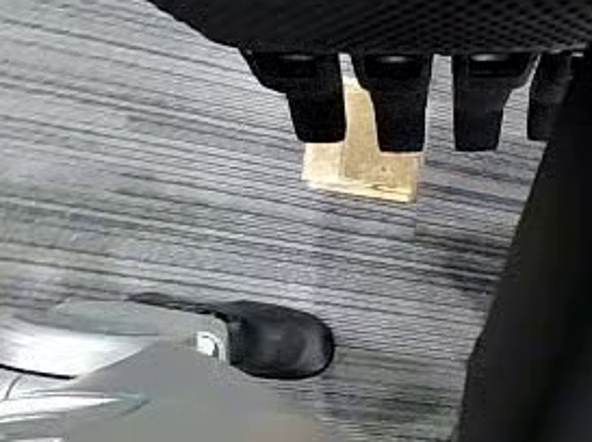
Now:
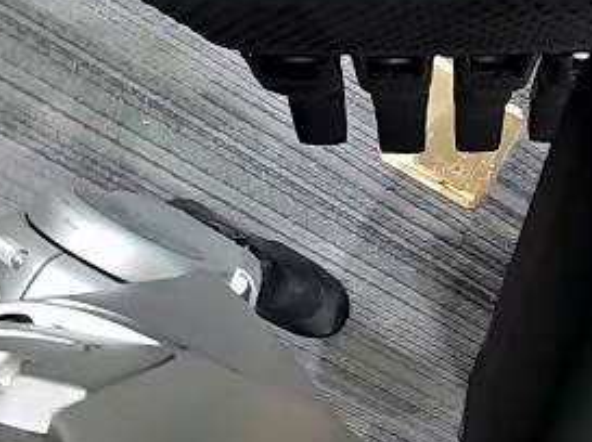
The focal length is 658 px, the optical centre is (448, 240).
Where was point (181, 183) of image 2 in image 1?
[129, 280]
